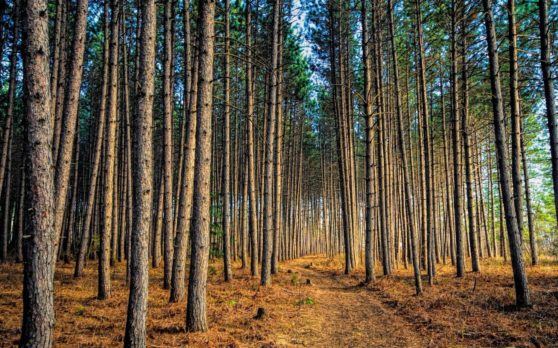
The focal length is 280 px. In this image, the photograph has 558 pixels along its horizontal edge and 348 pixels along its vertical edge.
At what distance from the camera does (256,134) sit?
17.3 metres

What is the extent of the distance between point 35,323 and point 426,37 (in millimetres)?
16535

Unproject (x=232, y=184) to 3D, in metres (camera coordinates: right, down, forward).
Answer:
(-3.69, 0.83, 22.20)

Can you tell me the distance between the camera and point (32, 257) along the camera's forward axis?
3.47 m

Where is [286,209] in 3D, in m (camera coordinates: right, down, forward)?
(0.60, 3.05, 23.72)

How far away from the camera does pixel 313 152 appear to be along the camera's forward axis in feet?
93.3

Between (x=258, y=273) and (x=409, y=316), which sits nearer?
(x=409, y=316)

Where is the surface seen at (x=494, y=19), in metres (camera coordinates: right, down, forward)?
(8.95, -6.44, 11.67)

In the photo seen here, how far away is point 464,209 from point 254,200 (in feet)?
57.8

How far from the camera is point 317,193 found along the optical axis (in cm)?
3722

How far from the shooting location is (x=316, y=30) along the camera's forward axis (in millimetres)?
14945

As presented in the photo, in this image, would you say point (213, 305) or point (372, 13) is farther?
point (372, 13)

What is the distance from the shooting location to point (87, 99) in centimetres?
1956

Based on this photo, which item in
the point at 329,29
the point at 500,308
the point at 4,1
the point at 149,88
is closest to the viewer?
the point at 149,88

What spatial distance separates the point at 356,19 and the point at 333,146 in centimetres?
1742

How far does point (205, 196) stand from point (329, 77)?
45.9 ft

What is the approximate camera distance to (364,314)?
6.96 m

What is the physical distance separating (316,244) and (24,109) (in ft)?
121

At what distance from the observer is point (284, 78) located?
14.9m

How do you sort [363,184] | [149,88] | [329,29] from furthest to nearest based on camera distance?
[363,184], [329,29], [149,88]

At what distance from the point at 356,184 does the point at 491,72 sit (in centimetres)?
1493

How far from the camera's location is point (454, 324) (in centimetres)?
566

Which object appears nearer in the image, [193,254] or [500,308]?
[193,254]
